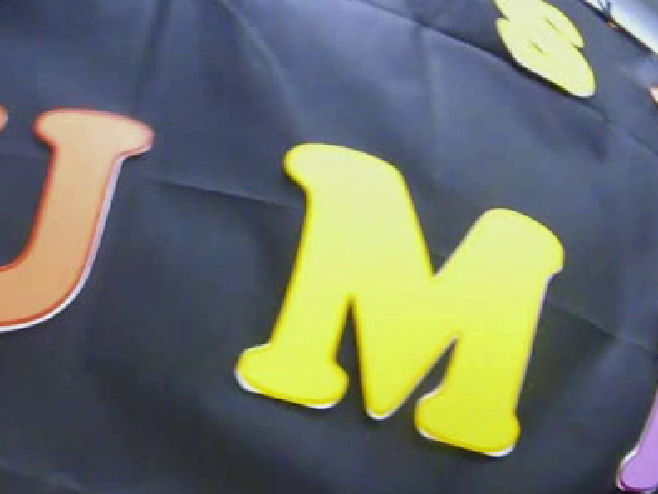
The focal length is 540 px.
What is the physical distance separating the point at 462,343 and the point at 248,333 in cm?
23.4

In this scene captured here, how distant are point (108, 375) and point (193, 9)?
0.50 metres

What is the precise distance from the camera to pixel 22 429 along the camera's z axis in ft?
1.36

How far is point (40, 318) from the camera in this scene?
0.45 meters

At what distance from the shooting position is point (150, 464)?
1.461 feet

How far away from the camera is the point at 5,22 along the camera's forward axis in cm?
52.5

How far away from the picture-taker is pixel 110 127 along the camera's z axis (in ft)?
1.69

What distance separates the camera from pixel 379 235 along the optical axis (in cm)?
55.4

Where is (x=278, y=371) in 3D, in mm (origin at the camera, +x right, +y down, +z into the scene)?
(-47, 134, 494)

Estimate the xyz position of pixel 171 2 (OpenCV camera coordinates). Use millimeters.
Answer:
(-139, -348, 579)

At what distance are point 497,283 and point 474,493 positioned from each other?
254 millimetres

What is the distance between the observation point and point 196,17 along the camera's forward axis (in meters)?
0.58

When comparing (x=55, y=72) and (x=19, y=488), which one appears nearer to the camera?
(x=19, y=488)

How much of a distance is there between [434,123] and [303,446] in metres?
0.43

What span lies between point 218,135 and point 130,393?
1.024 feet

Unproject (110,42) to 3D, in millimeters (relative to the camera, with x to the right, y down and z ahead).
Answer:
(-210, -280, 544)

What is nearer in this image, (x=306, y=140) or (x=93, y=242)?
(x=93, y=242)

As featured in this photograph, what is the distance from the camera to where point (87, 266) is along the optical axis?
18.52 inches

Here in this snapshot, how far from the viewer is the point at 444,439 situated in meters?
0.53

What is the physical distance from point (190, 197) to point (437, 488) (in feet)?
1.40

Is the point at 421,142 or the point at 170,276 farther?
the point at 421,142
